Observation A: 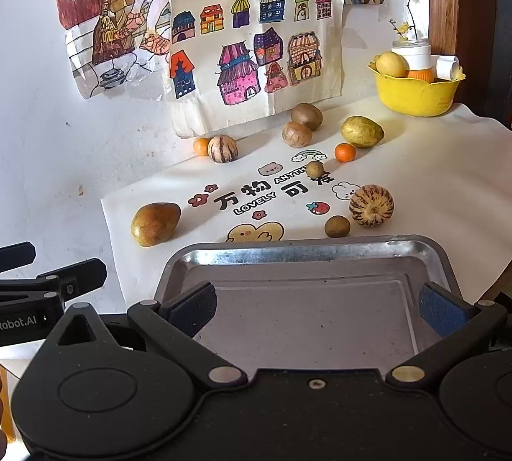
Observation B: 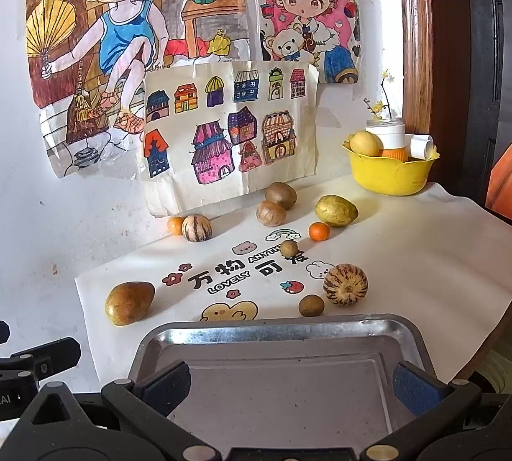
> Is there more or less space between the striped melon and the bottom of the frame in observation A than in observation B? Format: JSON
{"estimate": "more"}
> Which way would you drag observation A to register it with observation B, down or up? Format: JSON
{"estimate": "down"}
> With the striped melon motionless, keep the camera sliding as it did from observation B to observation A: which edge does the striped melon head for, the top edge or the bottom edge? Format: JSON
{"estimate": "the top edge"}
